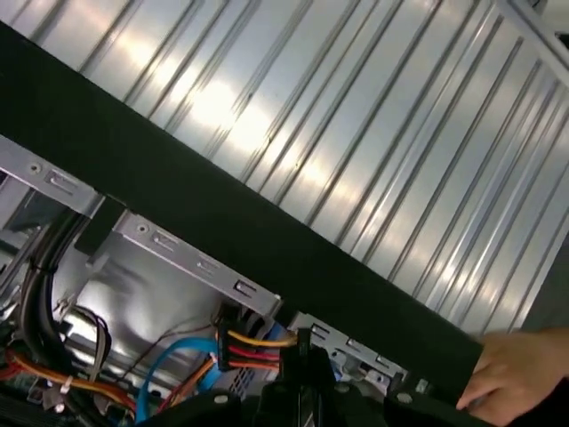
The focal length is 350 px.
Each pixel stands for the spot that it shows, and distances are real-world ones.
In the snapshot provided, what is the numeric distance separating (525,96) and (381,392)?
431mm

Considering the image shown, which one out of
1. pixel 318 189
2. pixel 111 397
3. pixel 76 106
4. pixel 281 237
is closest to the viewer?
pixel 76 106

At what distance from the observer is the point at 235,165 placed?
339 mm

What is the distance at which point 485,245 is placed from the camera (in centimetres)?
44.0

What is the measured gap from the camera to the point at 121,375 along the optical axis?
31.0 cm

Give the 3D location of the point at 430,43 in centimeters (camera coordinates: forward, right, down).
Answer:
(39.7, 16.7, -19.9)

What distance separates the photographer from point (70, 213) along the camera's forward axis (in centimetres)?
16.7

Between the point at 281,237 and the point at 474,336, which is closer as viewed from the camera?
the point at 281,237

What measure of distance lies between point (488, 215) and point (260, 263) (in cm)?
38.2

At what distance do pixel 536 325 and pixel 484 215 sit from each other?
0.18 meters

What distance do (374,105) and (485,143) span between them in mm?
162

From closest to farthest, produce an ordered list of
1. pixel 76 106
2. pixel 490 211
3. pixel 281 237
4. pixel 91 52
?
1. pixel 76 106
2. pixel 281 237
3. pixel 91 52
4. pixel 490 211

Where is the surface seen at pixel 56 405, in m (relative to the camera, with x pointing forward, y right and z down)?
(0.274, -0.180, 0.148)

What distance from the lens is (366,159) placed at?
38.2 cm

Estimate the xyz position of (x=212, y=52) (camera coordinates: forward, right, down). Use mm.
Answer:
(325, -67, -154)

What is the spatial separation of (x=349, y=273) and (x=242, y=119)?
0.696 ft

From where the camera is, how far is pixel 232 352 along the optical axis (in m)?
0.18

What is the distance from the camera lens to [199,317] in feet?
1.10

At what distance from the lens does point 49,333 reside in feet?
0.65

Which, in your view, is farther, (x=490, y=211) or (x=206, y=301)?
(x=490, y=211)

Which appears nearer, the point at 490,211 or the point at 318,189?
the point at 318,189

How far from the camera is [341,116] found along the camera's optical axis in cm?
36.9

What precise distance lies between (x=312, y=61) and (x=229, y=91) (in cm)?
9.2
